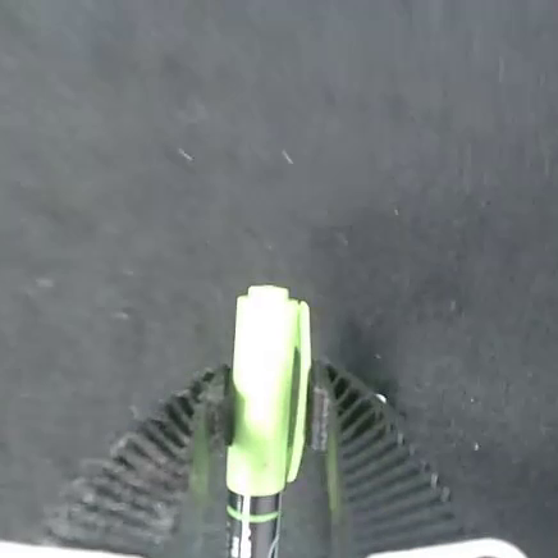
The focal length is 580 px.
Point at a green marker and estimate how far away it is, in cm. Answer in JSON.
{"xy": [271, 346], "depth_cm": 11.9}
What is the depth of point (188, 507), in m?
0.091
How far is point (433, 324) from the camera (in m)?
0.154
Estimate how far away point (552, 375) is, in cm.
15.5
